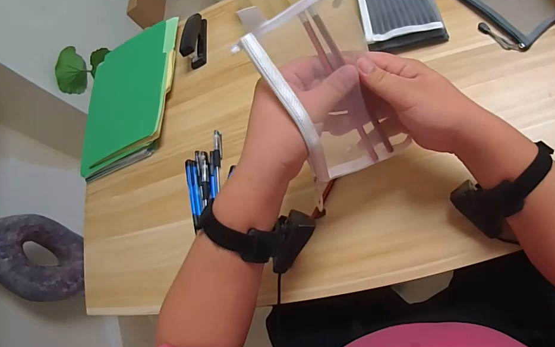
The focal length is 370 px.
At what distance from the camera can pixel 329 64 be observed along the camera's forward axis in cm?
35.8

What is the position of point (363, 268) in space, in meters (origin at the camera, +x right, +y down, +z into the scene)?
(0.101, 0.117, 0.428)

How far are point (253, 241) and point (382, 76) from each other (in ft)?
0.67

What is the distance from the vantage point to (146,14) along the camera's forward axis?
64.47 inches

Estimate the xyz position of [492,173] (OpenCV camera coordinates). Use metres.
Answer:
(0.206, 0.002, 0.311)

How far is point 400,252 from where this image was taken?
1.366ft

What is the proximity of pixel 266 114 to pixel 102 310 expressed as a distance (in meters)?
0.52

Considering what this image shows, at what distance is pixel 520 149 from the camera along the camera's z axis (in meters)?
0.29

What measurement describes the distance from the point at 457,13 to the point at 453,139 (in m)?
0.28

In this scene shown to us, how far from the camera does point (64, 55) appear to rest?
119.2 centimetres

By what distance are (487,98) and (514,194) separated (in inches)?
6.91

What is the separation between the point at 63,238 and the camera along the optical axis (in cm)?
120.1

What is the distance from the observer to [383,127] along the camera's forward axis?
385 millimetres

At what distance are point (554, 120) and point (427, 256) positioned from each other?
0.816 ft

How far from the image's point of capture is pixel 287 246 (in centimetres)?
38.6

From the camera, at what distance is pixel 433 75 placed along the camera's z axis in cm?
31.6

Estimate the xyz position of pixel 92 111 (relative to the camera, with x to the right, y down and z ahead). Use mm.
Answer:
(-432, -131, 758)

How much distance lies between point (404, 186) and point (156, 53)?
0.56 meters
